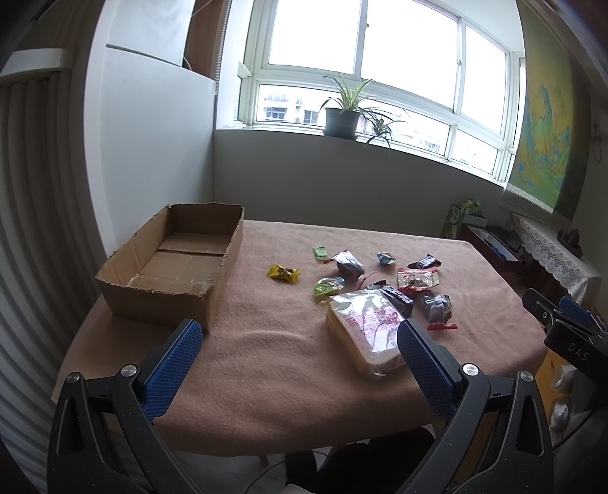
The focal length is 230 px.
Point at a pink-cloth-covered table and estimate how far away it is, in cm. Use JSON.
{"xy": [266, 364], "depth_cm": 22.6}
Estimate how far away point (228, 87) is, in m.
0.803
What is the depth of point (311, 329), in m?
0.277
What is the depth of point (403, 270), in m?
0.417
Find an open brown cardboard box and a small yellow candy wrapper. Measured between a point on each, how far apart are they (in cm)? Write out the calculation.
Open brown cardboard box: at (171, 262), depth ≈ 35.2 cm
Small yellow candy wrapper: at (283, 273), depth ≈ 36.3 cm
Difference in the image plane ≈ 19.1 cm
Depth difference = 36.3 - 35.2 = 1.1 cm
Total distance = √(difference in the image plane² + depth difference²) = √(19.1² + 1.1²) = 19.1 cm
